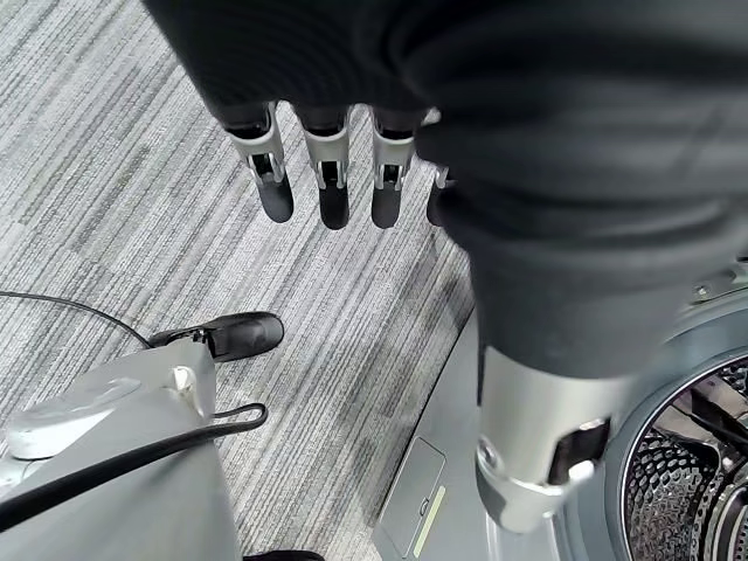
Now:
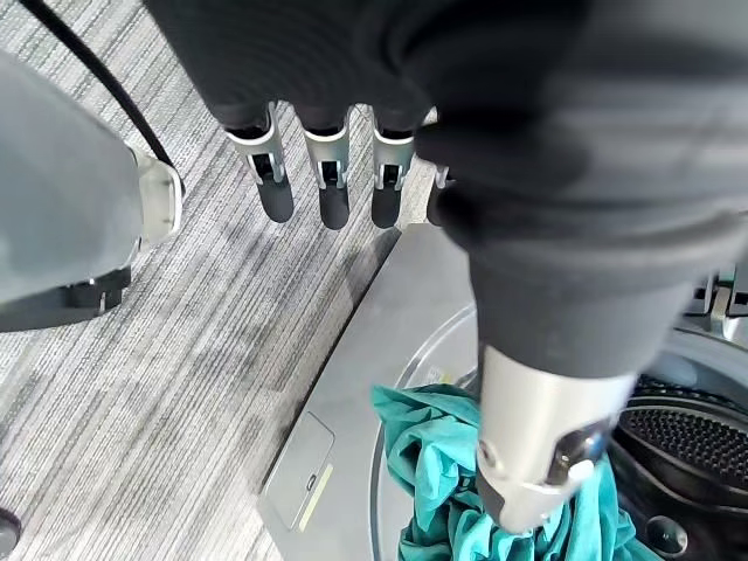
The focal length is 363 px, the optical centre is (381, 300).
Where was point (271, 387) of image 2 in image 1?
[381, 411]
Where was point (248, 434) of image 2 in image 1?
[361, 458]
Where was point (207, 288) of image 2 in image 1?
[323, 314]
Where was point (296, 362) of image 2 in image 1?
[403, 388]
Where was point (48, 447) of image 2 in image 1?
hidden
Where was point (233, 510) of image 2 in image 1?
[350, 540]
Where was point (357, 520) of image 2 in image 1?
[470, 544]
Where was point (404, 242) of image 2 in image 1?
hidden
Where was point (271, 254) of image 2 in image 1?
[375, 283]
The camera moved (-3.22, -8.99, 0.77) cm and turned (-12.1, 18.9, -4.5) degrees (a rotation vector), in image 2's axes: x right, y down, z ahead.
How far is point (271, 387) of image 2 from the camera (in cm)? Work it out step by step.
Same point in image 1: (381, 411)
Lens distortion: small
Without the rotation = (381, 411) rotated by (12.1, -18.9, 4.5) degrees = (253, 329)
Disparity in y = 329 − 387 = -58 px
Pixels from centre = 329 − 300 = 29 px
Depth = (focal length × move down − pixels from centre × move ahead) / disparity = (363 × (-8.99) − 29 × 0.77) / (-58) = (-3263.37 − 22.33) / (-58) = -3285.7 / (-58) = 56.6 cm
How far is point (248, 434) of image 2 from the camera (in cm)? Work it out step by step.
Same point in image 1: (361, 458)
Lens distortion: small
Without the rotation = (361, 458) rotated by (12.1, -18.9, 4.5) degrees = (230, 375)
Disparity in y = 375 − 434 = -59 px
Pixels from centre = 375 − 300 = 75 px
Depth = (focal length × move down − pixels from centre × move ahead) / disparity = (363 × (-8.99) − 75 × 0.77) / (-59) = (-3263.37 − 57.75) / (-59) = -3321.12 / (-59) = 56.3 cm
